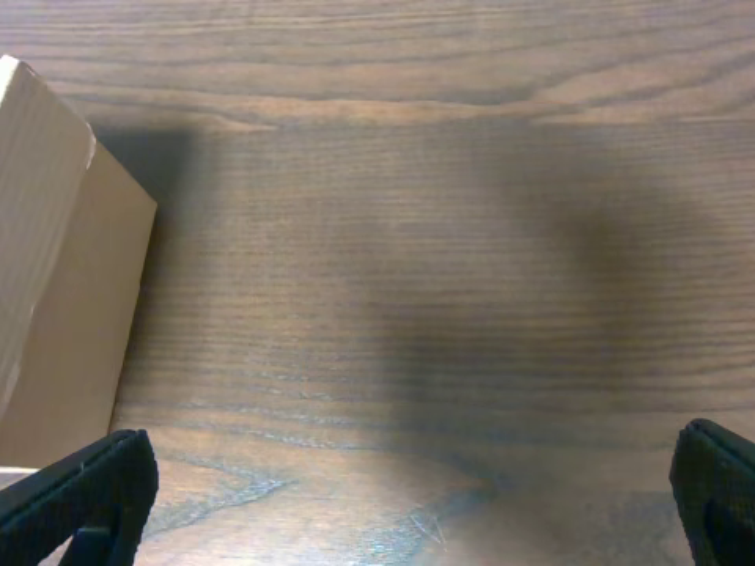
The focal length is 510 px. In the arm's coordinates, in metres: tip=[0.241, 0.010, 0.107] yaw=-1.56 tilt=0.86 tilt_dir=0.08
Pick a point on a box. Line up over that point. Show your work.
Box: at (27, 213)
Where the gripper would land: (418, 494)
Gap right in the picture ≈ -0.123 m
Gap up in the picture ≈ 0.079 m
Picture right, in the arm's axes = (cos(yaw), sin(yaw)) = (cos(-1.56), sin(-1.56)) = (0.011, -1.000)
Picture up, in the arm's axes = (-sin(yaw), cos(yaw)) = (1.000, 0.011)
Move = gap right * picture right + gap up * picture up = -0.123 * (0.011, -1.000) + 0.079 * (1.000, 0.011) = (0.078, 0.124) m
Goal = tip + move = (0.241, 0.010) + (0.078, 0.124) = (0.319, 0.134) m
Length of the move = sqrt(0.078^2 + 0.124^2) = 0.146 m
Lined up before the move (within 0.02 m)? 0.146 >= 0.02, so no
